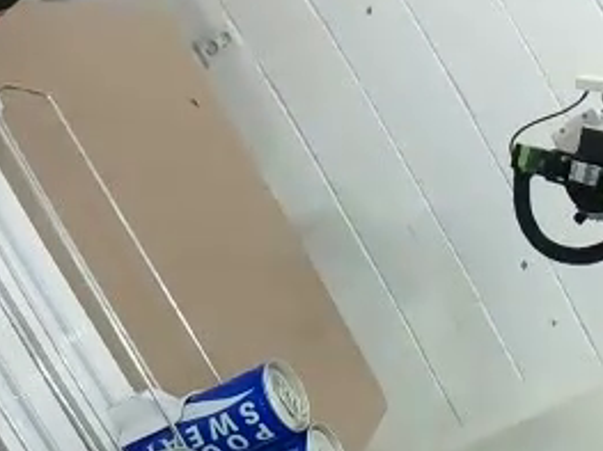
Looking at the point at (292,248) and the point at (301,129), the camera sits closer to the point at (292,248).
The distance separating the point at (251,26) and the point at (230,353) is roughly 1.3 m.
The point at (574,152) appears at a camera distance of 0.8 m.
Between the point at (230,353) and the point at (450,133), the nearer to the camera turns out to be the point at (230,353).
